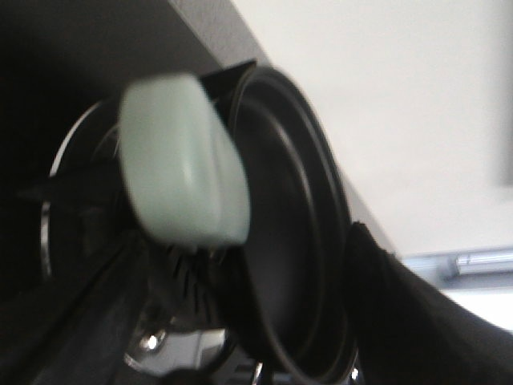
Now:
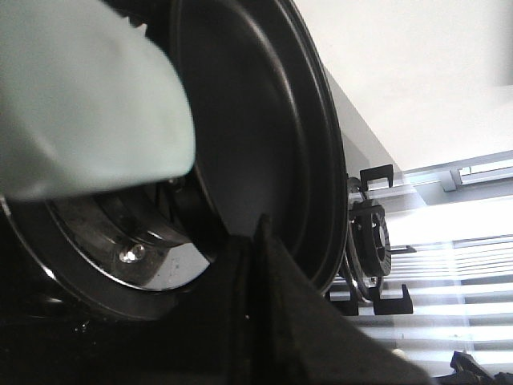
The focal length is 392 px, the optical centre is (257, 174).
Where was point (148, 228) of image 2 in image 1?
[172, 316]
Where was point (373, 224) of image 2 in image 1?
hidden
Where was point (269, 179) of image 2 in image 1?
[284, 272]
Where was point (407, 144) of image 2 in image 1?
[407, 231]
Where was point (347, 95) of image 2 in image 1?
[352, 180]
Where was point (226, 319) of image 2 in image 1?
on the gripper
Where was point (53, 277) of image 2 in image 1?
hidden
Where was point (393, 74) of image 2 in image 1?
[397, 166]
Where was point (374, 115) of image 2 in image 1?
[377, 200]
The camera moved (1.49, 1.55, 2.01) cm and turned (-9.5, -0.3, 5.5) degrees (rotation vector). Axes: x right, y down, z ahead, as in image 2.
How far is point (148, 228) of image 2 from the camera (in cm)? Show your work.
Same point in image 1: (172, 316)
Lens distortion: small
Corrected for the turn = (172, 316) rotated by (9.5, 0.3, -5.5) degrees = (188, 253)
Disparity in x = 188 - 148 = 40 px
Pixels from centre = 188 - 257 = -69 px
Depth = (focal length * move right - pixels from centre * move ahead) / disparity = (392 * 1.49 - (-69) * 2.01) / 40 = (584.08 - (-138.69)) / 40 = 722.77 / 40 = 18.1 cm
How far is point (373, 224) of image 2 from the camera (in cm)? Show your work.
Same point in image 1: hidden, so can't triangulate
Estimated depth: about 55.7 cm
